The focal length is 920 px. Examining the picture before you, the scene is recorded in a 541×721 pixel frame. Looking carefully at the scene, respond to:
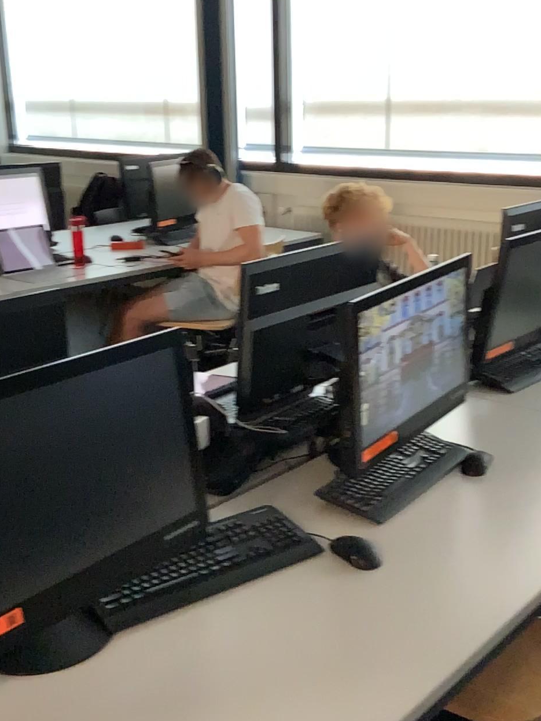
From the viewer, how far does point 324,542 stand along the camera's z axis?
181cm

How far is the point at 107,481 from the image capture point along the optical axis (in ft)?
4.95

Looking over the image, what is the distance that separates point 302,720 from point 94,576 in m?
0.44

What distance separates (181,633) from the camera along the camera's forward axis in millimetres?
1518

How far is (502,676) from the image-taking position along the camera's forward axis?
1.92 meters

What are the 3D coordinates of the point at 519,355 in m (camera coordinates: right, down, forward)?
(0.78, -0.01, 2.88)

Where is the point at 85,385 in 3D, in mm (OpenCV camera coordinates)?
(-289, 41, 1460)

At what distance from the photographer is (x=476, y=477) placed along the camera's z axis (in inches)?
83.1

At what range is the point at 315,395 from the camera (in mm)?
1995

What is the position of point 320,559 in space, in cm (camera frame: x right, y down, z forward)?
(10, 38, 176)

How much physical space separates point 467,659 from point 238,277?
1131 mm

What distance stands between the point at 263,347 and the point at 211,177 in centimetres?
263

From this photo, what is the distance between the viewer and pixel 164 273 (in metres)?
4.86

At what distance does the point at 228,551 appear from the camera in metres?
1.75

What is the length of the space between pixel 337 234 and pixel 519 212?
0.64 metres

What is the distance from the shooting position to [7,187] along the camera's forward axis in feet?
16.0

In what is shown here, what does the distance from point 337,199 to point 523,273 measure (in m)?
0.59
